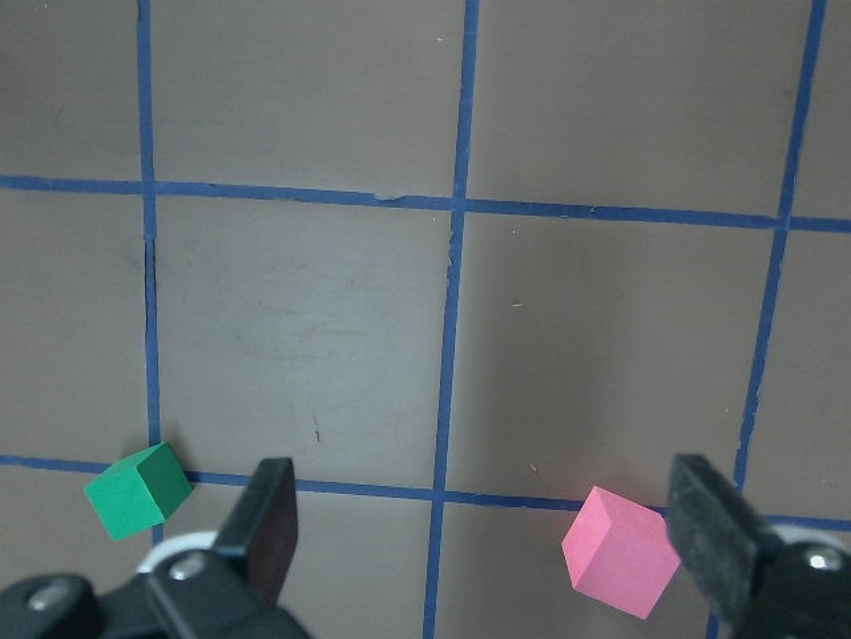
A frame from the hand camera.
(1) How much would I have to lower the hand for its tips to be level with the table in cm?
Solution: 32.4cm
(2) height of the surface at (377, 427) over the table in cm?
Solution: 0.0cm
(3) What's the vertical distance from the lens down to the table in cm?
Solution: 47.3cm
